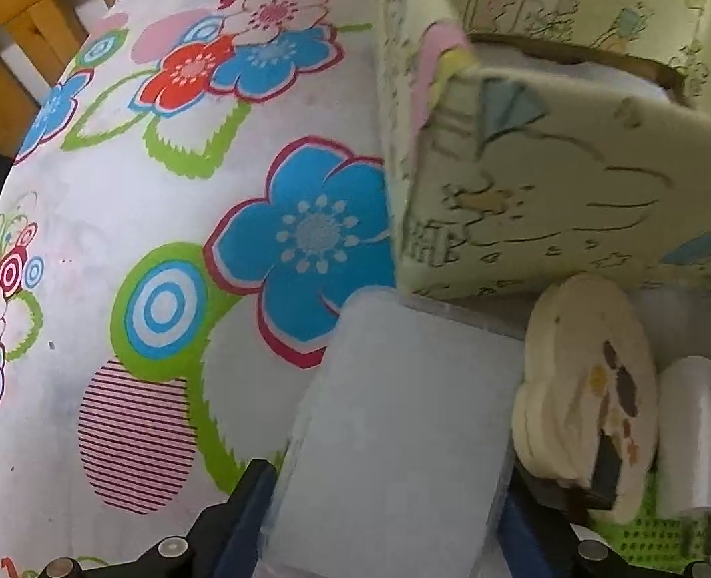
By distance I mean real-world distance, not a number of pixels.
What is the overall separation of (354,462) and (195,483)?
0.068 m

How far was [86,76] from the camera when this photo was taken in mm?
220

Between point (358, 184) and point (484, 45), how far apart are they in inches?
4.42

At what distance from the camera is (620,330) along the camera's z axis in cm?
11.4

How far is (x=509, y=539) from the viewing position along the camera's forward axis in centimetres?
7.8

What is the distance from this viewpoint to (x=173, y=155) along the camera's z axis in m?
0.177

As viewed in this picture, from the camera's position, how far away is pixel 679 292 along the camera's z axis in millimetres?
142

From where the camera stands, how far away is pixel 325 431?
100 mm

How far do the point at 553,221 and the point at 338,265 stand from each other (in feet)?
0.269

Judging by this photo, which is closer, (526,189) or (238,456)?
(526,189)

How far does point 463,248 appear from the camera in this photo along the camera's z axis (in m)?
0.102

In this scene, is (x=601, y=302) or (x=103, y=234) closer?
(x=601, y=302)

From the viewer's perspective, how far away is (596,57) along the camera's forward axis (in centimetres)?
18.1

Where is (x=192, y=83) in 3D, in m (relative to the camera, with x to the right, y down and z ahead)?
(-0.091, -0.120, 0.198)

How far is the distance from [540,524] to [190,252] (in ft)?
0.499

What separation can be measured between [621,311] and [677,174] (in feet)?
0.216

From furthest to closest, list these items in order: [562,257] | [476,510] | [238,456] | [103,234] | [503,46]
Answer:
1. [503,46]
2. [103,234]
3. [238,456]
4. [562,257]
5. [476,510]

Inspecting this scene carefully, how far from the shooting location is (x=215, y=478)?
0.125m

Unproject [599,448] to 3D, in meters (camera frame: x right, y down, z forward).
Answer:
(0.069, 0.043, 0.094)

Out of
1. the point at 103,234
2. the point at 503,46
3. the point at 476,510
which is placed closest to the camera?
the point at 476,510

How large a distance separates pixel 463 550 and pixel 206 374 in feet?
0.340

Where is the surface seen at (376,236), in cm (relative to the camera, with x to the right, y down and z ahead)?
(0.8, -2.0, 15.4)

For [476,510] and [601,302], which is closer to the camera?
[476,510]
